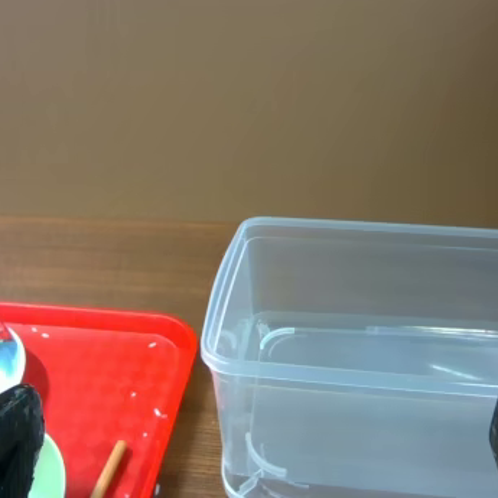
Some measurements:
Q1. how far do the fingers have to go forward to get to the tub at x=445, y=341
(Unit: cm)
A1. approximately 26 cm

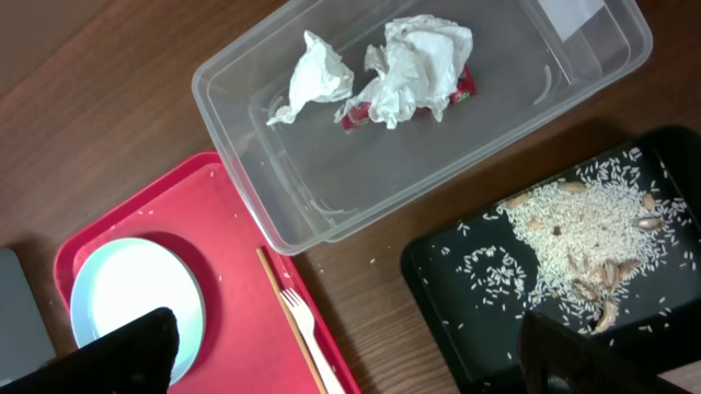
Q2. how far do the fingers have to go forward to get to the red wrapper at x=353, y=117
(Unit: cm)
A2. approximately 29 cm

